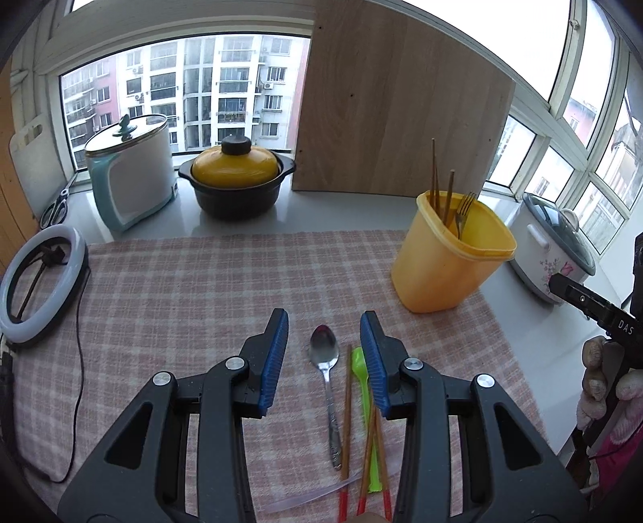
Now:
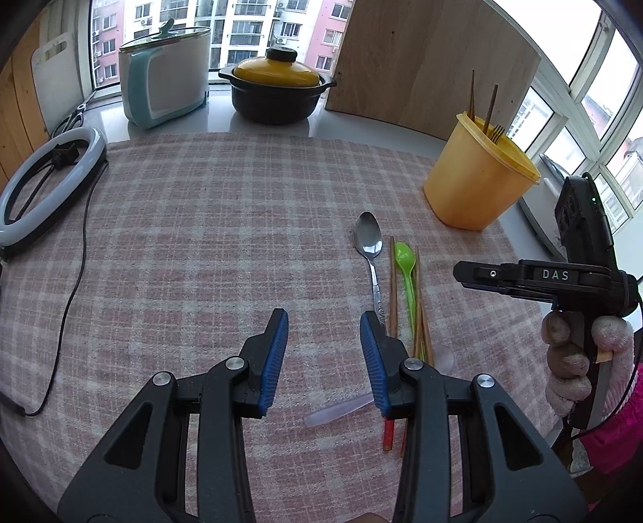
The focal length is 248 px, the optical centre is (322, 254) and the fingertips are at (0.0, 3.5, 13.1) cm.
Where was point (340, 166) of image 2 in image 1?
[301, 268]
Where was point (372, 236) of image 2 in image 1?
[326, 354]
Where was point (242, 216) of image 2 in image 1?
[206, 338]
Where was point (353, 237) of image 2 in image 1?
[309, 351]
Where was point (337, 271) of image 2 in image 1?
[293, 387]
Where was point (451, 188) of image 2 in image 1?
[415, 280]
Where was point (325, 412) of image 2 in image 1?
[285, 501]
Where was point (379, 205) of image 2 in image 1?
[340, 308]
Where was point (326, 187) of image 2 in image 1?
[285, 296]
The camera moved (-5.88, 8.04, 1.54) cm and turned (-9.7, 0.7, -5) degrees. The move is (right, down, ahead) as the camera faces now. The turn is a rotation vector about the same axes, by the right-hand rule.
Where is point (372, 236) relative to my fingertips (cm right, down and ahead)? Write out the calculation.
Same point in image 1: (326, 354)
Lens distortion: small
Without the rotation = (326, 354) rotated by (9.7, -0.7, 5) degrees = (316, 308)
Disparity in y = 308 - 236 = 72 px
Pixels from centre = 308 - 254 = 54 px
Depth = (focal length · move down - pixels from centre · move ahead) / disparity = (248 · 8.04 - 54 · 1.54) / 72 = (1993.92 - 83.16) / 72 = 1910.76 / 72 = 26.5 cm
Right of the camera = (x - centre x) · depth / focal length = (372 - 322) · 26.5 / 248 = 5.3 cm
Down from the camera = (y - centre y) · depth / focal length = (236 - 254) · 26.5 / 248 = -1.9 cm
Offset = (right, down, depth) - fingertips = (5.3, -1.9, 26.5) - (0.0, 3.5, 13.1) = (5.3, -5.4, 13.4) cm
If I closed now, would that point be between the fingertips? no
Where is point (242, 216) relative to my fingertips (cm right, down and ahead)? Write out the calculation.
Same point in image 1: (206, 338)
Lens distortion: too large to triangulate
Depth by eye ≈ 24.7 cm
Right of the camera ≈ -8.4 cm
Down from the camera ≈ -3.9 cm
Offset = (right, down, depth) - fingertips = (-8.4, -3.9, 24.7) - (0.0, 3.5, 13.1) = (-8.4, -7.4, 11.6) cm
If I closed now, would that point be between the fingertips? no
